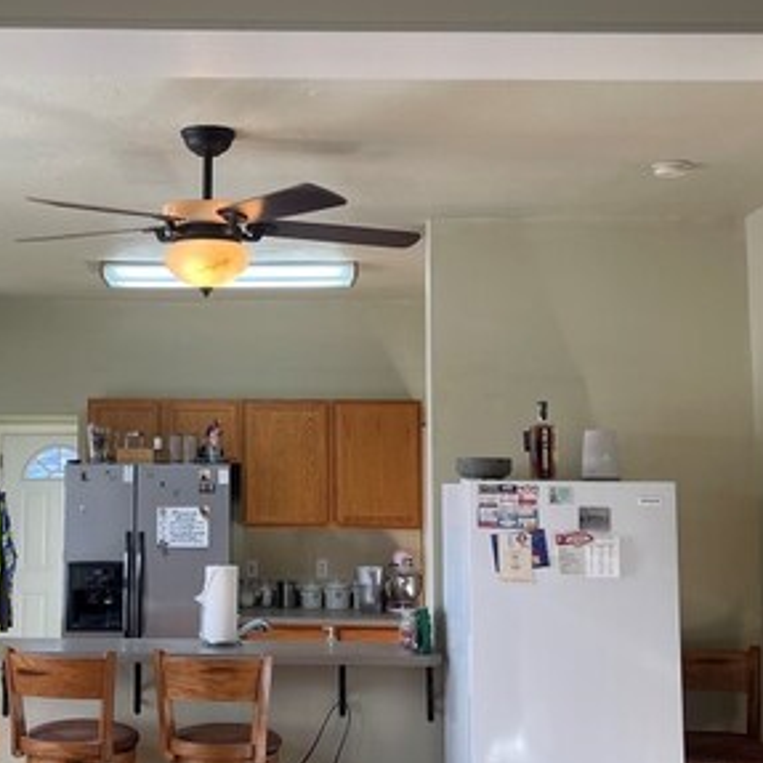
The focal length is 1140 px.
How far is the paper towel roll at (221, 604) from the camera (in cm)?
407.4
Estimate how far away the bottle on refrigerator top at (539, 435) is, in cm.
411.3
